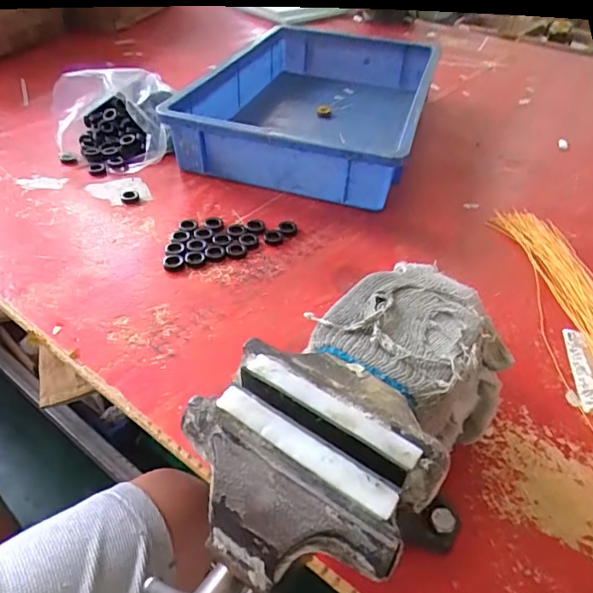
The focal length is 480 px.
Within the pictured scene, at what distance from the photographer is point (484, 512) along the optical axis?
1.002ft

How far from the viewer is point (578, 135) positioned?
0.75 metres

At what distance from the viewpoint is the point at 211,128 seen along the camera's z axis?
534mm

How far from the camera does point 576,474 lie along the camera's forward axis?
1.080 feet

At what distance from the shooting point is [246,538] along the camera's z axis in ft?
0.61

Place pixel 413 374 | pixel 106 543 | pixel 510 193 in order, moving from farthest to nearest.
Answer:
pixel 510 193, pixel 106 543, pixel 413 374

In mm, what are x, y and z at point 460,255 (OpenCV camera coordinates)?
(173, -44, 508)

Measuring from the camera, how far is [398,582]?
27.3cm

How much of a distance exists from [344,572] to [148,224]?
0.39m

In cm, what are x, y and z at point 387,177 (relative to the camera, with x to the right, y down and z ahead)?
(9.7, -12.6, 51.3)

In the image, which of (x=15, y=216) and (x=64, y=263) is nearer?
(x=64, y=263)

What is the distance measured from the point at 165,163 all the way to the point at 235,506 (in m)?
0.52

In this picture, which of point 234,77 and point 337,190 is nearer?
point 337,190

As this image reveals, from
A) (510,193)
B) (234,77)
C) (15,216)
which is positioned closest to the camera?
(15,216)

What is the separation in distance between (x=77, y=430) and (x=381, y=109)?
2.870 feet

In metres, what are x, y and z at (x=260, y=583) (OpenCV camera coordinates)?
(-0.014, 0.113, 0.190)

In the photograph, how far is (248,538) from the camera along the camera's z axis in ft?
0.61

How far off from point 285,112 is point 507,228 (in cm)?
39.5

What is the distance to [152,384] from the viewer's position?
0.37 m

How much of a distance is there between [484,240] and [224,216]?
0.948 feet

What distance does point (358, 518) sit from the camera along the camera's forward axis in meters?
0.17

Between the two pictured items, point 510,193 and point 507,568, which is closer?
point 507,568

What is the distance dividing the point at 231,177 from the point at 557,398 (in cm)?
42.6
